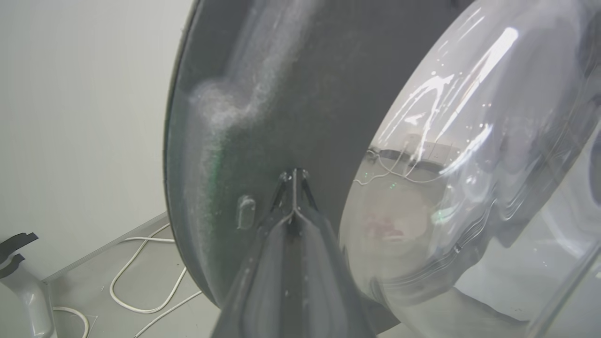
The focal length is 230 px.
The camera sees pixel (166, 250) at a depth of 77.9 cm.
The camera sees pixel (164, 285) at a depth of 66.9 cm.
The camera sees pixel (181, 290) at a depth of 65.3 cm.
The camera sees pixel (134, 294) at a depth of 64.7 cm.
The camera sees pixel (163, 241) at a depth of 80.8 cm.
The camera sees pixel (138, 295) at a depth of 64.4 cm.
